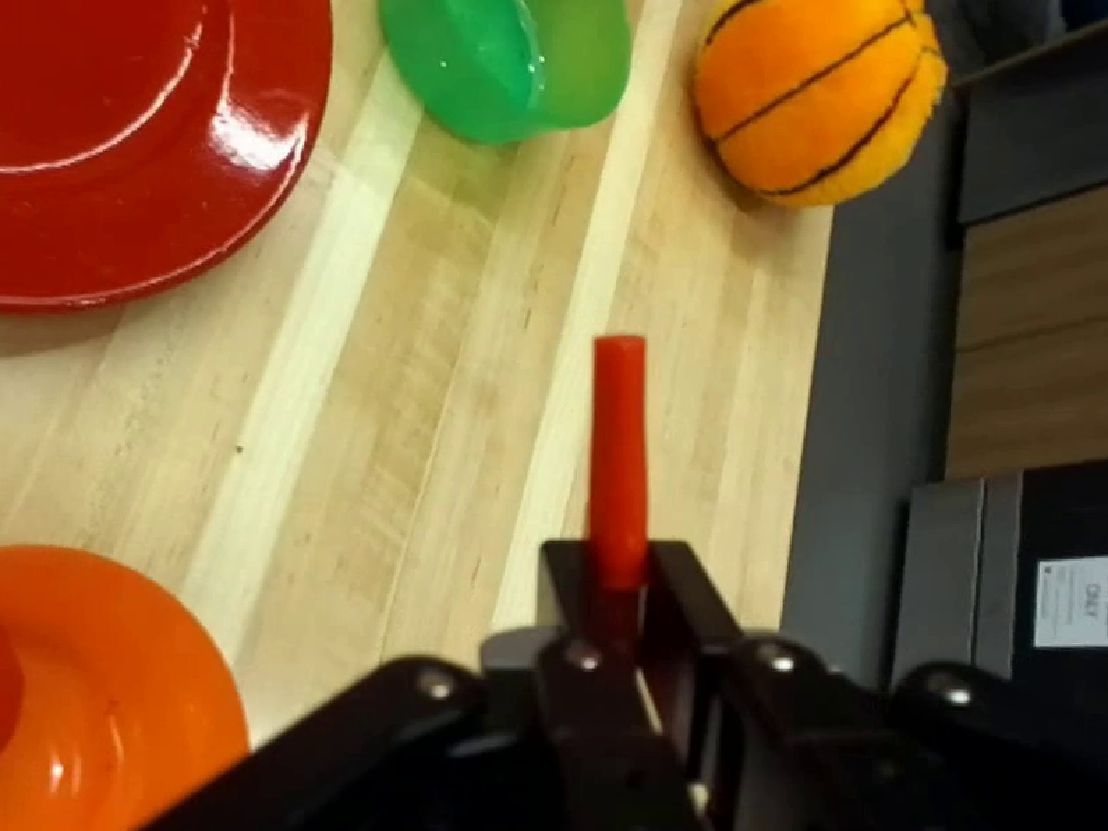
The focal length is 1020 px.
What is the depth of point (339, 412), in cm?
37.3
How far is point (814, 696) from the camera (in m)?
0.118
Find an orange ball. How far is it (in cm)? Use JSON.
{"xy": [820, 91], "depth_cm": 48.9}
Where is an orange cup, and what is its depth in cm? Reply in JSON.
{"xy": [85, 753], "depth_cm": 29.2}
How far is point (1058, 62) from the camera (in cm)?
285.1
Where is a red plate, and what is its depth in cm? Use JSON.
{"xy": [4, 236], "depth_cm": 28.7}
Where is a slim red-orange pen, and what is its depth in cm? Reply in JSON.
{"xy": [620, 445], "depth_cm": 15.8}
